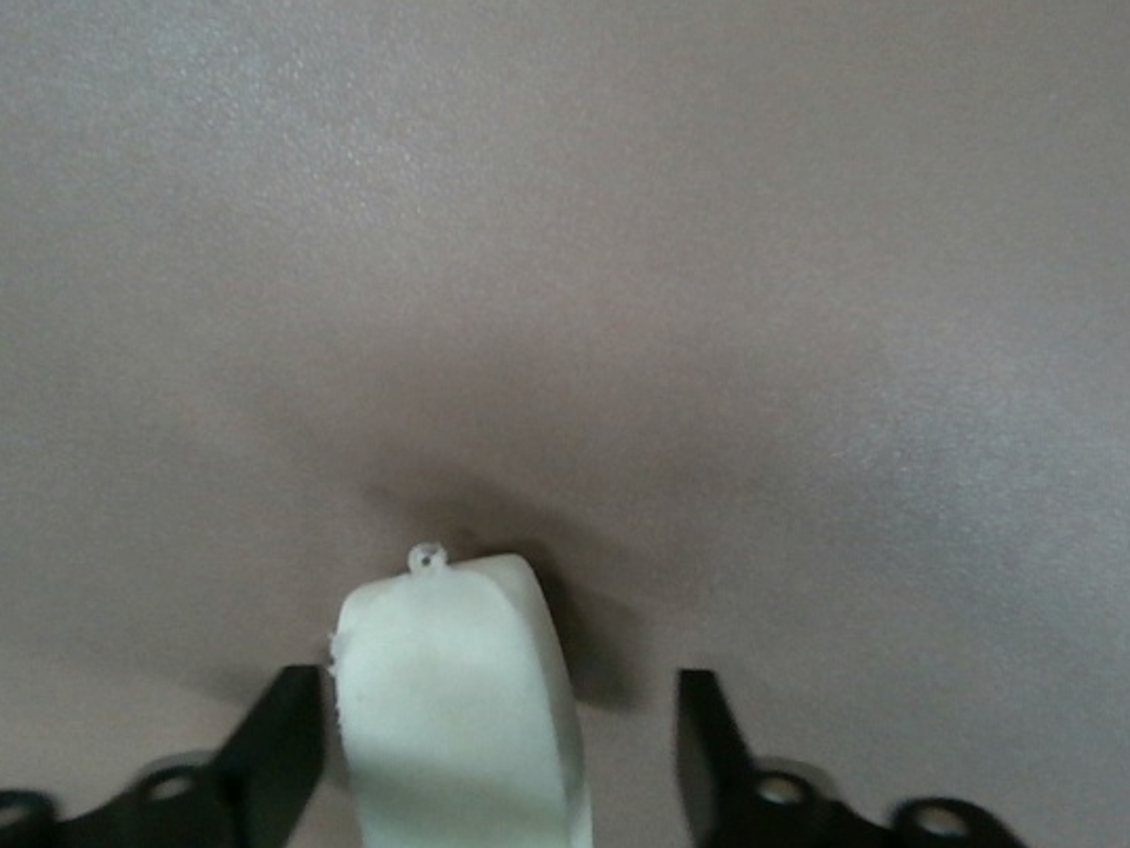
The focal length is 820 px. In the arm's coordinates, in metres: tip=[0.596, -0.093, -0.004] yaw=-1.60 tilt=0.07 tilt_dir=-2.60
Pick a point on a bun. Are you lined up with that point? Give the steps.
Bun: at (462, 756)
Spot straight below the gripper: (497, 733)
Offset right in the image ≈ -0.004 m
Offset up in the image ≈ 0.014 m (as if seen from straight overhead; perspective puts the point's pixel below the landing spot)
Image right, in the arm's axes = (cos(yaw), sin(yaw)) = (cos(-1.60), sin(-1.60)) = (-0.029, -1.000)
Image up, in the arm's axes = (-sin(yaw), cos(yaw)) = (1.000, -0.029)
Move = offset right × image right + offset up × image up = -0.004 × (-0.029, -1.000) + 0.014 × (1.000, -0.029) = (0.014, 0.004) m
Goal = tip + move = (0.596, -0.093) + (0.014, 0.004) = (0.610, -0.089) m
Distance to move = √(0.014² + 0.004²) = 0.015 m
Lined up (within 0.02 m)? 0.015 < 0.02, so yes
